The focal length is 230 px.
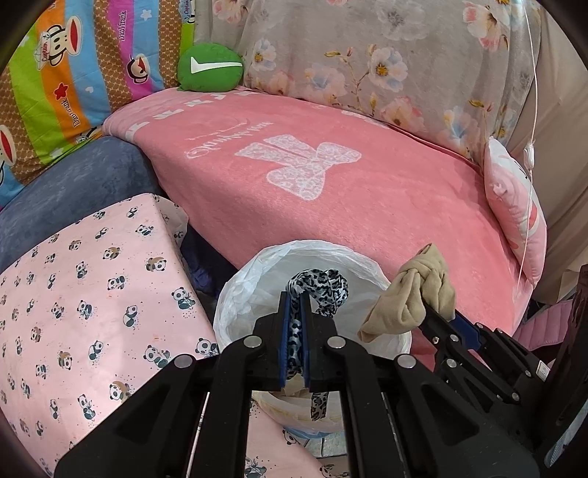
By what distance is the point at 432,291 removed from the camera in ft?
0.452

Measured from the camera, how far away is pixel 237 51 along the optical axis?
85.7cm

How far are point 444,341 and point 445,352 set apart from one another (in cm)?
1.1

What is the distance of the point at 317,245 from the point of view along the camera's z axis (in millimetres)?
328

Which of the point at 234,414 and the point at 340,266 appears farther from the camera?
the point at 340,266

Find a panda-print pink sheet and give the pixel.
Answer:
[85, 302]

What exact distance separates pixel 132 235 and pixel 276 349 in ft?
1.254

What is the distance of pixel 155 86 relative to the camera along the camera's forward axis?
75.6cm

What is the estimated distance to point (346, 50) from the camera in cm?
62.7

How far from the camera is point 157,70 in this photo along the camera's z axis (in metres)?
0.703

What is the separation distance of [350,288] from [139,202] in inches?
17.50

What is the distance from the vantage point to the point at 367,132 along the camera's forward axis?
65.5cm

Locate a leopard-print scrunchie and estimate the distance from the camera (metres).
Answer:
(323, 289), 0.115 metres

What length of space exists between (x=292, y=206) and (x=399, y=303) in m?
0.271

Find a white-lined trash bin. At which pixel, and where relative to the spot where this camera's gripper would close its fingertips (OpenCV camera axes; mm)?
[257, 272], offset (-48, 9, 159)

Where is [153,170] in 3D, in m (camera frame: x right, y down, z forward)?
(-0.486, -0.235, 0.640)

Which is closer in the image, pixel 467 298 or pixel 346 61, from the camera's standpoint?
pixel 467 298

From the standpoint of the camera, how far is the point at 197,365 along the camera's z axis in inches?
2.47

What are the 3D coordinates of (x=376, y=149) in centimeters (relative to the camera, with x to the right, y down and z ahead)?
(23.4, -25.5, 57.8)

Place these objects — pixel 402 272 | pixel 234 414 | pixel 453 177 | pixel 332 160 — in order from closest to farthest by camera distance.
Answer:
pixel 234 414, pixel 402 272, pixel 332 160, pixel 453 177
